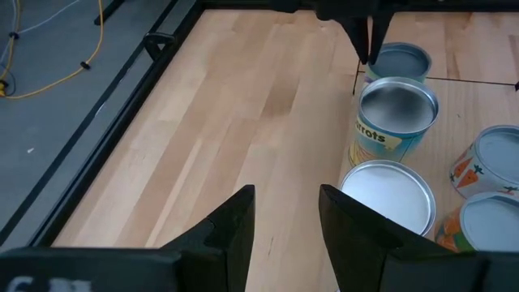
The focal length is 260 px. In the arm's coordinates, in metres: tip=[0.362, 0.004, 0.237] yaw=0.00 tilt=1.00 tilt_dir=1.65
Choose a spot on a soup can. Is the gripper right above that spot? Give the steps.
Soup can: pixel (397, 114)
Where the gripper would land: (298, 289)
Gap right in the image: about 0.104 m
Gap up in the image: about 0.120 m
Image right, in the arm's axes = (cos(yaw), sin(yaw)) = (cos(0.00), sin(0.00)) = (1.000, 0.000)
Image up, in the arm's axes = (-sin(yaw), cos(yaw)) = (0.000, 1.000)
Move = gap right * image right + gap up * image up = 0.104 * (1.000, 0.000) + 0.120 * (0.000, 1.000) = (0.104, 0.120) m
Target = tip + move = (0.362, 0.004) + (0.104, 0.120) = (0.466, 0.124) m
Length of the move = sqrt(0.104^2 + 0.120^2) = 0.159 m
Lined up (within 0.02 m)? 0.159 >= 0.02, so no
